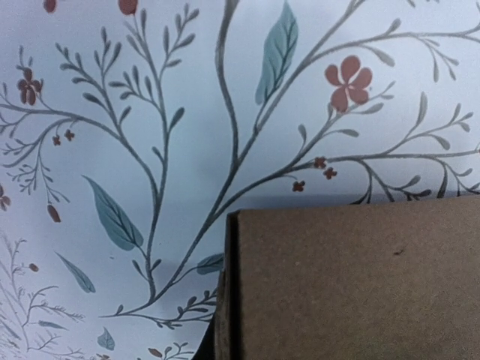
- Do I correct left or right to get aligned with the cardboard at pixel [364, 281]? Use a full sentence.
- The side of the gripper that the cardboard at pixel [364, 281] is on is the right.
